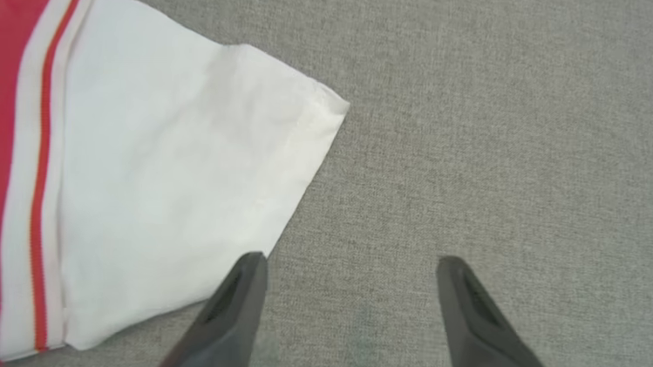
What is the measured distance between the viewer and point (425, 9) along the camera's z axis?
0.229m

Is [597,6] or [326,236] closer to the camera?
[326,236]

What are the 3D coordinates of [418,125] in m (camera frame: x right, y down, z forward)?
(0.043, -0.027, 0.203)

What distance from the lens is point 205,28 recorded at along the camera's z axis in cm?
20.1

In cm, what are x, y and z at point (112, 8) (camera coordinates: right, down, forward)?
(-9.4, -7.7, 19.5)

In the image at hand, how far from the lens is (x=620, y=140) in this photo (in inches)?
8.93

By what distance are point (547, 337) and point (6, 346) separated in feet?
0.700

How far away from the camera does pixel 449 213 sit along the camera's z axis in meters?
0.191

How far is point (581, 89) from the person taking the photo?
9.15 inches

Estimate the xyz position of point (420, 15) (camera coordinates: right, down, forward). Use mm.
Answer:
(49, -85, 227)

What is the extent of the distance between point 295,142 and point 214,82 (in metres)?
0.044

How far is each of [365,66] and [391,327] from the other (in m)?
0.121

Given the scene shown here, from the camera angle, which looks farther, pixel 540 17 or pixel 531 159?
pixel 540 17

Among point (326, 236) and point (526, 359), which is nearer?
point (526, 359)

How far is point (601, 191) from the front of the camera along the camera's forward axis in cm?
21.3

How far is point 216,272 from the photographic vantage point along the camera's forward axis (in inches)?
6.30

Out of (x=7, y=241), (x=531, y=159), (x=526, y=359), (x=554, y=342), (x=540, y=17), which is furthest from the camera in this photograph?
(x=540, y=17)

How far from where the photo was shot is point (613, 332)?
18.9 centimetres

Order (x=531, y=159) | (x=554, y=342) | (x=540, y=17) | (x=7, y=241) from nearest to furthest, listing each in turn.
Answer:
1. (x=7, y=241)
2. (x=554, y=342)
3. (x=531, y=159)
4. (x=540, y=17)

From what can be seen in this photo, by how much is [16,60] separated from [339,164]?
13.6 cm

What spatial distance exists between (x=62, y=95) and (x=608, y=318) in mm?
259

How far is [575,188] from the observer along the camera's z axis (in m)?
0.210

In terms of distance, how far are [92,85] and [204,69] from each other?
0.046 m
